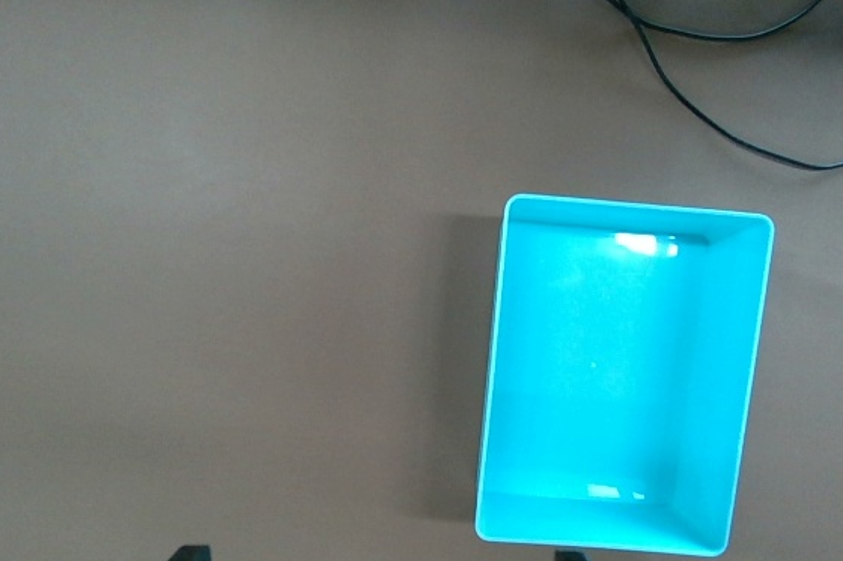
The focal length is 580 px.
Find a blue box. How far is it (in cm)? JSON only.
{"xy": [628, 310], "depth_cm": 62.1}
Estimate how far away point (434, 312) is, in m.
0.623
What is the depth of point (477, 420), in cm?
63.7
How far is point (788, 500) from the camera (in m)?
0.647
